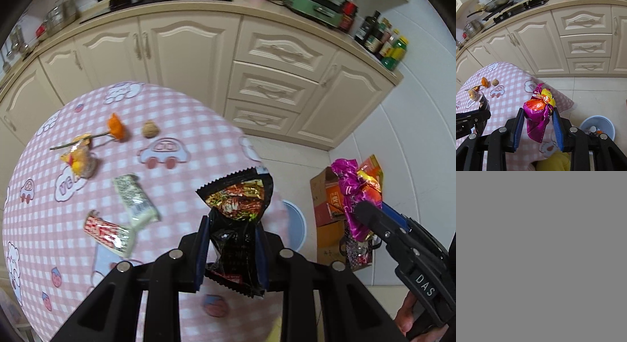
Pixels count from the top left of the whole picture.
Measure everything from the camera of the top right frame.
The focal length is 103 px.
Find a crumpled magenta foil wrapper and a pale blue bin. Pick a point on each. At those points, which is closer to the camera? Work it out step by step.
Crumpled magenta foil wrapper: pixel (537, 115), depth ~ 11.0 cm
Pale blue bin: pixel (606, 123), depth ~ 52.1 cm
Compare the depths: 11.0 < 52.1
Closer: crumpled magenta foil wrapper
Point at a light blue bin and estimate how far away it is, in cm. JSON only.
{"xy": [599, 126], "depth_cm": 63.0}
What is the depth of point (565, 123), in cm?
8.8
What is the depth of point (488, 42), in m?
0.924
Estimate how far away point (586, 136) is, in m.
0.066
